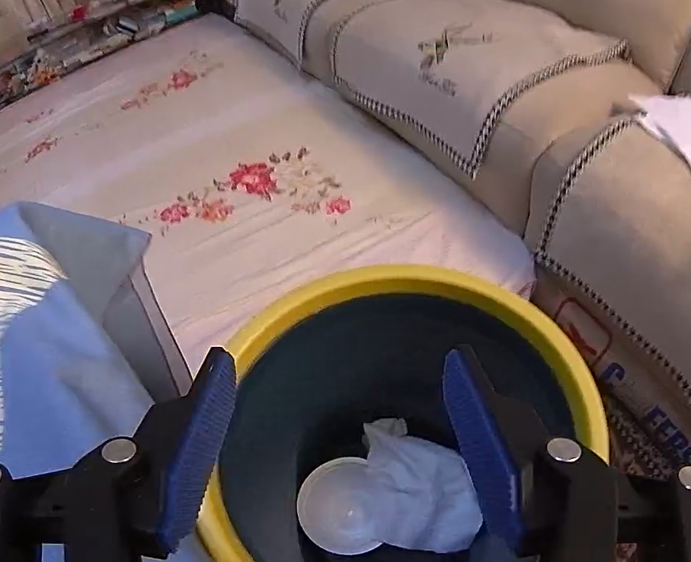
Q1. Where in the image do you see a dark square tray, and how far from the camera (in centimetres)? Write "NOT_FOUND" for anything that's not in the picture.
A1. NOT_FOUND

Q2. Give a pixel on a tissue, and its distance along the optical axis in centimetres. Write "NOT_FOUND" for anything that's not in the picture.
A2. (414,491), 37 cm

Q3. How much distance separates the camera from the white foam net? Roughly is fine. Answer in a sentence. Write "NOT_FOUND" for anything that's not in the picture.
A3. NOT_FOUND

Q4. Point to the lid. Write "NOT_FOUND" for anything that's not in the picture.
A4. (338,514)

Q5. How far away from the viewer does the spot at (60,322) sit? Roughly is fine. Answer in a sentence.
A5. The spot at (60,322) sits 23 cm from the camera.

Q6. At which pixel can you see a blue cloth, and how far away, in centimetres? Write "NOT_FOUND" for anything that's not in the picture.
A6. (49,354), 22 cm

